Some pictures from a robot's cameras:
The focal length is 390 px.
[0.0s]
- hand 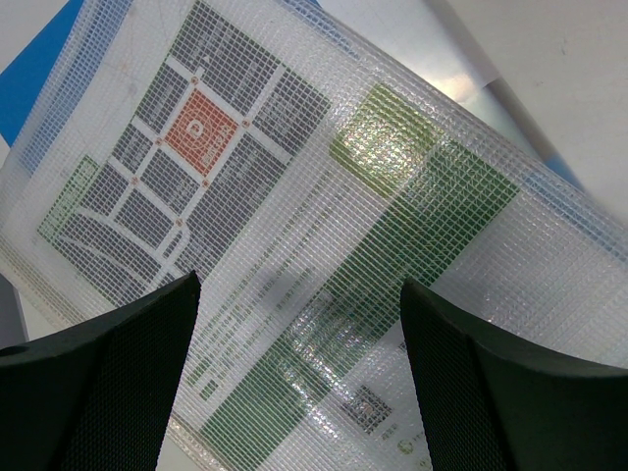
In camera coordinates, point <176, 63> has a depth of 0.20 meters.
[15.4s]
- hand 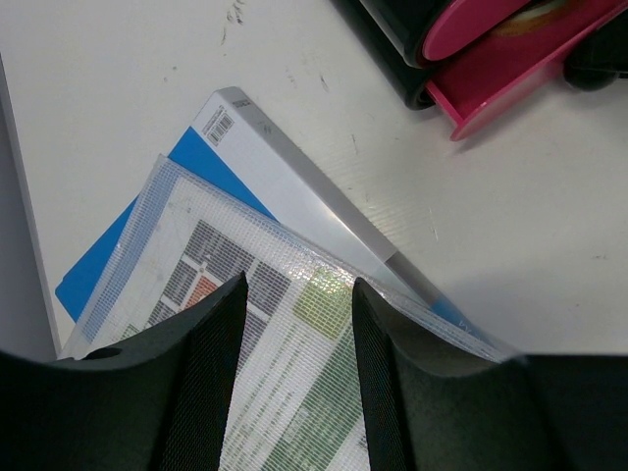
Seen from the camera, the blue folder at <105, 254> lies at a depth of 0.33 meters.
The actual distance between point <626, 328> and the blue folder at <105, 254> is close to 0.39 meters.
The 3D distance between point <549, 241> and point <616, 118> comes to 0.09 meters.
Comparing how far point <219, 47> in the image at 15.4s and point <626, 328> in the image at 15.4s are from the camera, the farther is point <219, 47> in the image at 15.4s.
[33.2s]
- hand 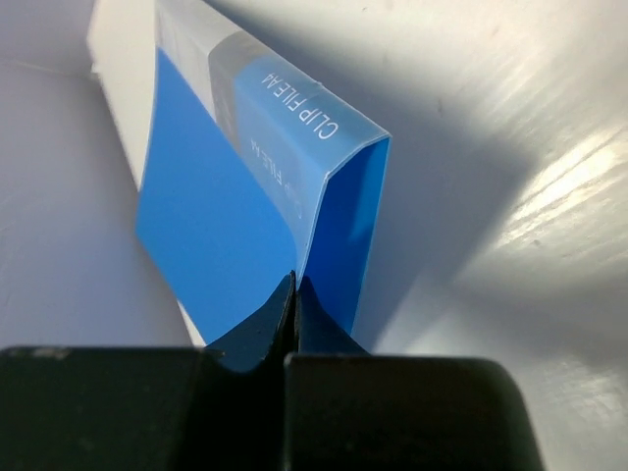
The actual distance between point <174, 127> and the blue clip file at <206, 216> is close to 0.08 meters.
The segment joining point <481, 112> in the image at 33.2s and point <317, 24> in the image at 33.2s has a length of 0.11 meters.
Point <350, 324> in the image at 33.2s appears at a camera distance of 0.18 meters.
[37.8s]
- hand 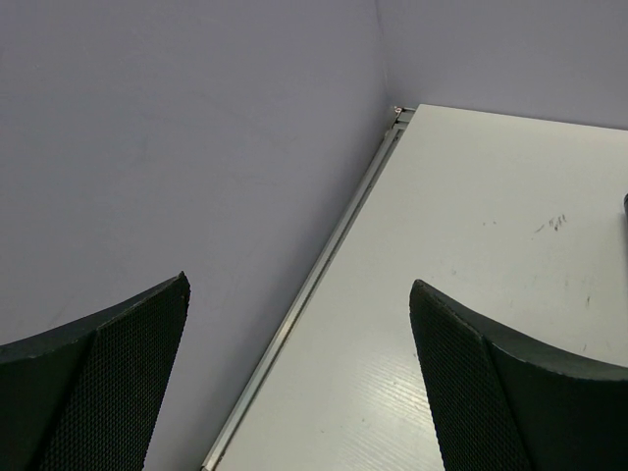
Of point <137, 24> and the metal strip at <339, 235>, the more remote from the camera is the metal strip at <339, 235>.
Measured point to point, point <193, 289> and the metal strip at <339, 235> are 0.25 meters apart.
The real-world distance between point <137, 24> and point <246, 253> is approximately 0.25 meters.
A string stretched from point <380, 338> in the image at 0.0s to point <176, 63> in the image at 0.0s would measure 0.18 meters.
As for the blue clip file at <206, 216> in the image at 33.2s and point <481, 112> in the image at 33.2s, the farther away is the blue clip file at <206, 216> in the image at 33.2s.
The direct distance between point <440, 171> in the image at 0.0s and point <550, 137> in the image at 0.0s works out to 0.06 meters.
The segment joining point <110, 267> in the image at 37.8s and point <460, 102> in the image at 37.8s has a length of 0.56 meters.
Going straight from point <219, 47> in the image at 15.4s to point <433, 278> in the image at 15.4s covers 0.26 meters.
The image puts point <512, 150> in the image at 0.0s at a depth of 0.16 meters.
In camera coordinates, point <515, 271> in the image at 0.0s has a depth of 0.17 meters.
